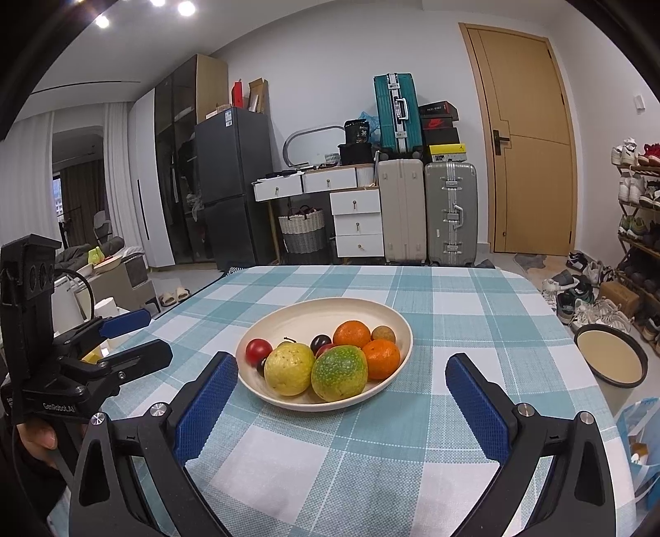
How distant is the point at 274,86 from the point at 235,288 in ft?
7.68

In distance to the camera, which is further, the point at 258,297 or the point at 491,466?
the point at 258,297

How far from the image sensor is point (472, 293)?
0.38 meters

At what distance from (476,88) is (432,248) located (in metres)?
1.47

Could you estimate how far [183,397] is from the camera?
7.0cm

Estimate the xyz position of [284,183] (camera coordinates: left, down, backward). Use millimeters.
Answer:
(423, -755, -1708)

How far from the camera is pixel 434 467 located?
140mm

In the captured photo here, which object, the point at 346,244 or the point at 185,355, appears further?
the point at 346,244

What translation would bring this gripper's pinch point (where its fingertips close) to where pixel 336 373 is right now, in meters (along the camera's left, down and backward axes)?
(0.005, 0.031, -0.062)

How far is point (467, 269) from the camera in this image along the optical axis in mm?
472

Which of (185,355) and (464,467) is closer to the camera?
(464,467)

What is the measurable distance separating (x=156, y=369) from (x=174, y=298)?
1992 mm

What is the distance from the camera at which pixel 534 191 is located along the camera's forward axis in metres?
1.56

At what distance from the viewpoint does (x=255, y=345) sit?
0.854 ft

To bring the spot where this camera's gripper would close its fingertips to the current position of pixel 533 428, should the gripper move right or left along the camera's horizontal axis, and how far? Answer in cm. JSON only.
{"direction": "right", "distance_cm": 5.7}

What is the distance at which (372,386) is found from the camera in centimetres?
22.2

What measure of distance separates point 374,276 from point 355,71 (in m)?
2.08

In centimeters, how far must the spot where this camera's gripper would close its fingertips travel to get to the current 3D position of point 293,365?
9.4

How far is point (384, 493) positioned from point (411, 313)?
253 mm

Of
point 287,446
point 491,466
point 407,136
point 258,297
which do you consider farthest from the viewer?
point 407,136

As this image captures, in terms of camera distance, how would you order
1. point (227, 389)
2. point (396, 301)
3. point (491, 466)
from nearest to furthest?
point (227, 389)
point (491, 466)
point (396, 301)

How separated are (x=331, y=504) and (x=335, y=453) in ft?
0.15

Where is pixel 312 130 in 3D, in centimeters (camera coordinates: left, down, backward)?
(24.9, -133.2, -186.2)

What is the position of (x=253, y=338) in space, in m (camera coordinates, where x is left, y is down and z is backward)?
(0.110, 0.064, -0.298)

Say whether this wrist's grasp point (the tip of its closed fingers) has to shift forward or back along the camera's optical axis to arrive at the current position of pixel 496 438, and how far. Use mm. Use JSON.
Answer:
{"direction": "back", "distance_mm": 70}

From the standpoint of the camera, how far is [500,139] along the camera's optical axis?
149.6 cm

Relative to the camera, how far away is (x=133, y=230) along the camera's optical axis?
2486 millimetres
